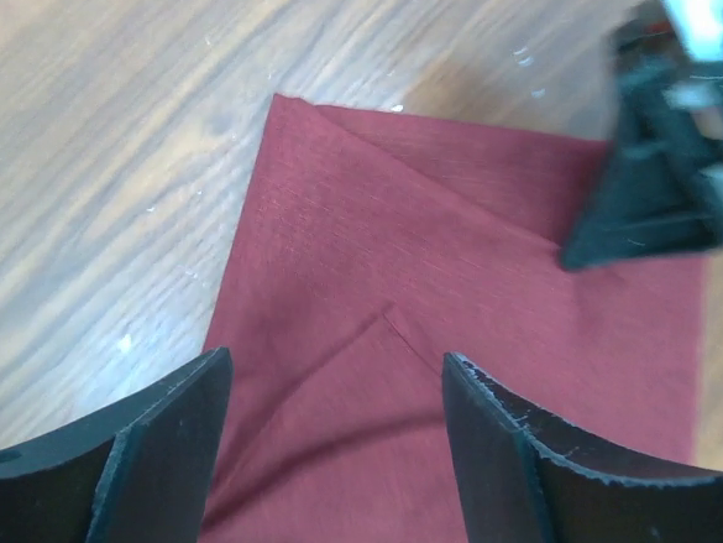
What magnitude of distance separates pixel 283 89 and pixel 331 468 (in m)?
0.206

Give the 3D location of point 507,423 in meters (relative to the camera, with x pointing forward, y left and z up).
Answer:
(0.089, -0.027, -0.028)

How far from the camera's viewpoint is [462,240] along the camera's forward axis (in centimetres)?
27.4

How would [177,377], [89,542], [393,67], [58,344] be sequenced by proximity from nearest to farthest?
[89,542] → [177,377] → [58,344] → [393,67]

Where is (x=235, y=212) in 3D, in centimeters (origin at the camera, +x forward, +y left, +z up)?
(25.5, 6.7, 3.1)

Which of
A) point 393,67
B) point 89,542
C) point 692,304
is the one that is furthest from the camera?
point 692,304

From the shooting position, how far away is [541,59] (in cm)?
28.5

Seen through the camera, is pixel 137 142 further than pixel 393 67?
No

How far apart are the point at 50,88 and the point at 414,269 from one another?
0.685 feet

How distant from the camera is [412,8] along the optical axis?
273mm

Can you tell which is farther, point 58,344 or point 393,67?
point 393,67

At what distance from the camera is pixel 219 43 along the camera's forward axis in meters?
0.255

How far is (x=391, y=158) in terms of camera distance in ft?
0.881

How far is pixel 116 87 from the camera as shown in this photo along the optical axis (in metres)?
0.247

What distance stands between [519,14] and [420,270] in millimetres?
162

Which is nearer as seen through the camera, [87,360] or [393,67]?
[87,360]

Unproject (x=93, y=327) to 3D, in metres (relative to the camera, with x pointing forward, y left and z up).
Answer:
(0.242, 0.136, -0.028)

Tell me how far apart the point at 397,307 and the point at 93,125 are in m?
0.184

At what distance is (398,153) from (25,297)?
0.206 meters

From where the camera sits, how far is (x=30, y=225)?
238 mm

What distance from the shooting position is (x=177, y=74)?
0.825 feet

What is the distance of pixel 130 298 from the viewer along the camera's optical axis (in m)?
0.245

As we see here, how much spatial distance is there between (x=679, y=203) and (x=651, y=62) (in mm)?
74
